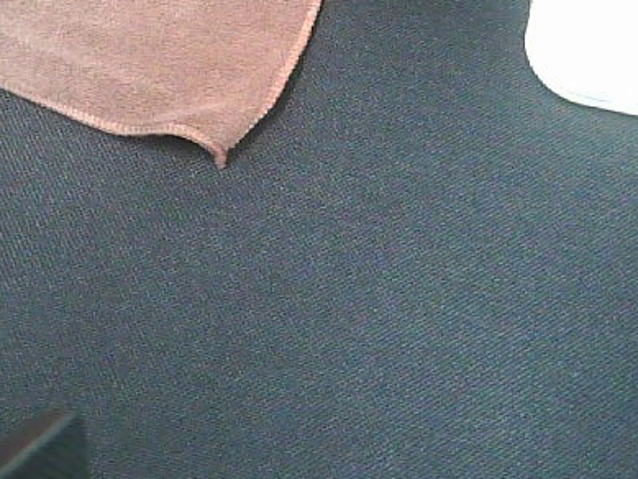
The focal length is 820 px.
[request] What's the depth to the point at 515,425, in inches?
[reply] 13.0 in.
[request] What's the depth to the point at 483,199, in inches?
[reply] 14.5 in.
[request] What's the depth to the point at 146,456, in inches?
[reply] 13.0 in.
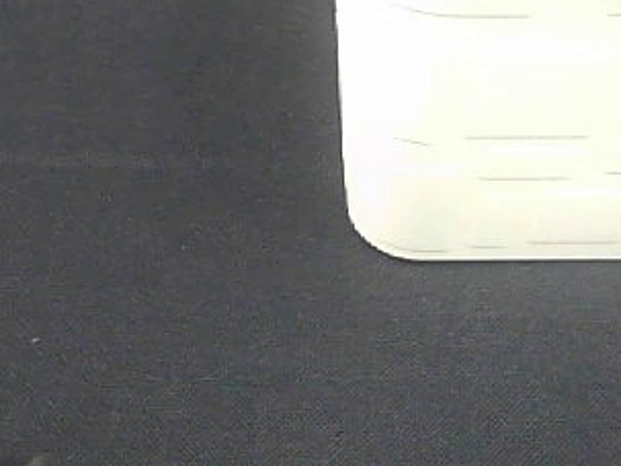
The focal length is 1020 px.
[request] What's the depth to the point at 367,196, in inches?
[reply] 16.8 in.
[request] What's the depth to the point at 267,397, in inches?
[reply] 16.2 in.
[request] What's the depth to the point at 361,304, in inches?
[reply] 17.4 in.
